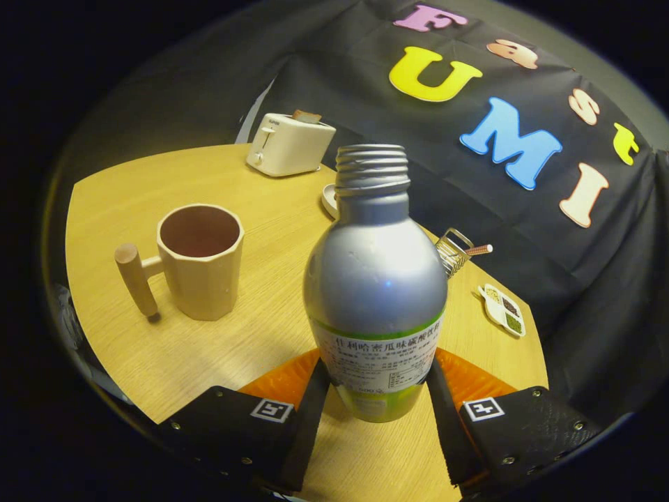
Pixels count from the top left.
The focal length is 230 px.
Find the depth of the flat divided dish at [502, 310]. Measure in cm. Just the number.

39

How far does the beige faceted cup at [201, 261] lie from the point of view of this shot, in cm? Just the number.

17

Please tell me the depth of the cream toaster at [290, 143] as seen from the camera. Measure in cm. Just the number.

50

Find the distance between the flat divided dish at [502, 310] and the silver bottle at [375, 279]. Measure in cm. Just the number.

50

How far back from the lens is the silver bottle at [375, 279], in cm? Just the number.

7

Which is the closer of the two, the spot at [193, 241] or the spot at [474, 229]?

spot at [193, 241]

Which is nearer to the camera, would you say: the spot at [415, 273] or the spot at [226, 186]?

spot at [415, 273]

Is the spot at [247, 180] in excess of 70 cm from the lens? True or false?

false

